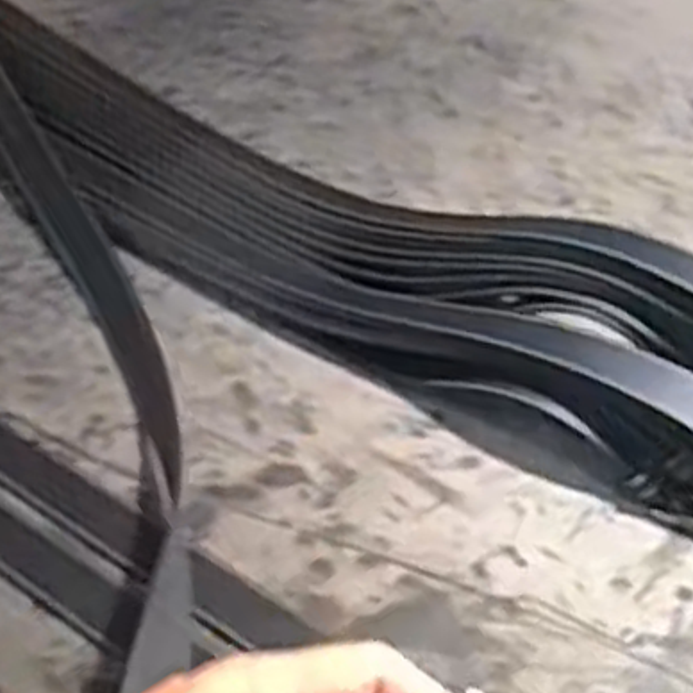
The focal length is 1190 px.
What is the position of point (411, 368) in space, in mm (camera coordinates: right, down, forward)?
(38, 14, 696)

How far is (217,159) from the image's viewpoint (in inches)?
32.21

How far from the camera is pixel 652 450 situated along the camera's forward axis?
611 millimetres

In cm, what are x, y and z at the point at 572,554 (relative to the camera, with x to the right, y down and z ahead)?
(11.9, 10.9, 61.3)

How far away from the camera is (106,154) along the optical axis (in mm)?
840

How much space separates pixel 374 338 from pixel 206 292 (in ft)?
0.400

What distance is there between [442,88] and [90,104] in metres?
0.262

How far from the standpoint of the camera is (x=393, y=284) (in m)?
0.716

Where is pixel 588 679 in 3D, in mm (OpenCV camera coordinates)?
(116, 160, 555)

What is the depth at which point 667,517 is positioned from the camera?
2.058 ft

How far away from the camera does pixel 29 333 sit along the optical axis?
754 millimetres

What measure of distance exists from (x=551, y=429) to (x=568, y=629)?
12.5cm

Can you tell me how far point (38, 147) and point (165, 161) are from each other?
0.370ft

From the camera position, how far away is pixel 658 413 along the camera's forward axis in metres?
0.600

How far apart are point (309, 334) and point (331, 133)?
0.220 meters

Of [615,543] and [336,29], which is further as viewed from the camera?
[336,29]

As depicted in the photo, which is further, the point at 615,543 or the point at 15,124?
the point at 15,124

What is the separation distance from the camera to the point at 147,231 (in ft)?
2.624

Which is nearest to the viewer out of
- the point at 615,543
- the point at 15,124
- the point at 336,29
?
the point at 615,543

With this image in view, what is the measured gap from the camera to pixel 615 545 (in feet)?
2.020

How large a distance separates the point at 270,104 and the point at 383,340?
0.957 ft

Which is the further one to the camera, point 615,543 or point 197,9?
point 197,9

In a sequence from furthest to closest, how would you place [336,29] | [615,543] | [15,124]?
[336,29] > [15,124] > [615,543]
